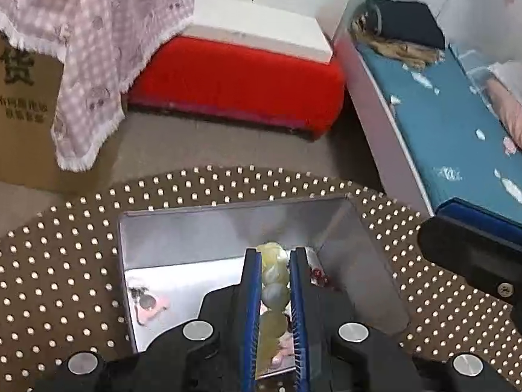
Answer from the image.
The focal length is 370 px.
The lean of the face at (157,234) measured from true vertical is 2 degrees.
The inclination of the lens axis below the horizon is 48 degrees.
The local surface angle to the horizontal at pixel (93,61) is 82 degrees.
